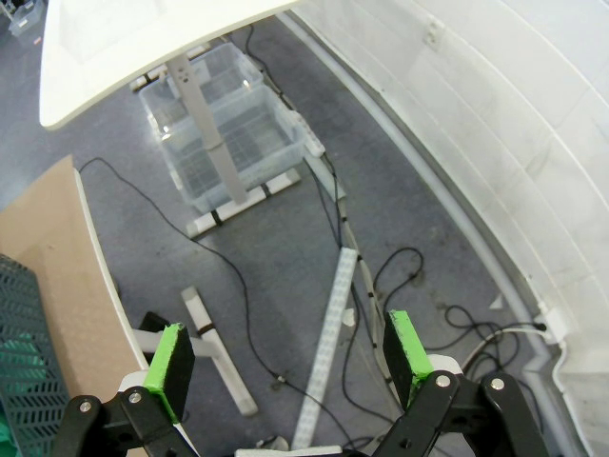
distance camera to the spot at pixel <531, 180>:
0.9 meters
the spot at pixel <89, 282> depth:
0.4 meters
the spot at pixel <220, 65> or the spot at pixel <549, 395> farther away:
the spot at pixel <220, 65>
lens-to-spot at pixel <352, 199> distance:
1.4 meters
